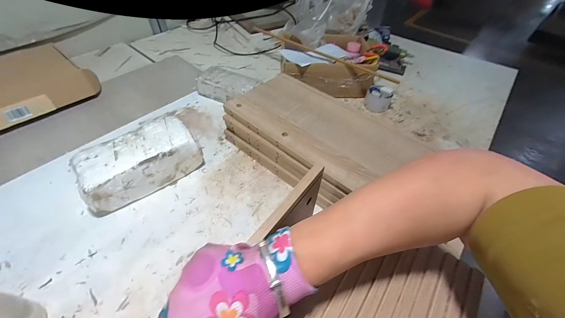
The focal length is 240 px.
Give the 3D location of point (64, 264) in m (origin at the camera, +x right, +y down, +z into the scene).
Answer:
(-0.418, 0.203, 0.463)

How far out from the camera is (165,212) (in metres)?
0.539

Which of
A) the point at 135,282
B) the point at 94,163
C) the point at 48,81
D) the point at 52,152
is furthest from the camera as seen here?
the point at 48,81

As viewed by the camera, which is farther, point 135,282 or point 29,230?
point 29,230

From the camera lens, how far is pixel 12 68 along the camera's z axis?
28.89 inches

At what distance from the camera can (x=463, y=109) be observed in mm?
795

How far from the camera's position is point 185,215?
1.754 feet

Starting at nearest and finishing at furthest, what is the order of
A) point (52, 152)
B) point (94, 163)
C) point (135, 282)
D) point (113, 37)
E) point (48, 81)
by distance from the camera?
1. point (135, 282)
2. point (94, 163)
3. point (52, 152)
4. point (48, 81)
5. point (113, 37)

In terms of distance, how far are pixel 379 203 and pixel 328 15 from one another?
1007 mm

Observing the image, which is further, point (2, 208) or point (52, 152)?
point (52, 152)

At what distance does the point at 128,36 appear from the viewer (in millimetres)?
1101

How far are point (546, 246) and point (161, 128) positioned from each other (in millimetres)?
616

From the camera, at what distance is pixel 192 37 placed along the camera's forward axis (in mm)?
1170

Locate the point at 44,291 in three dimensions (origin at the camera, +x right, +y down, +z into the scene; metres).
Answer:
(-0.427, 0.237, 0.434)

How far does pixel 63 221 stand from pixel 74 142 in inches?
11.15

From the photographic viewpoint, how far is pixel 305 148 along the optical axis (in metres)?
0.535

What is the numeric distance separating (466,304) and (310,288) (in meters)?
0.167

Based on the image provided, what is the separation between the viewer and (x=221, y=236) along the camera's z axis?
506 millimetres

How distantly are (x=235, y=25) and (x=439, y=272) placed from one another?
130.5 centimetres

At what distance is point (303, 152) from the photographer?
52.4cm

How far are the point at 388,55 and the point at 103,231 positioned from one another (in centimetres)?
127.6

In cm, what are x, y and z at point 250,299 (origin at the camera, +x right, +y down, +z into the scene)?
(-2.4, 10.6, 18.2)
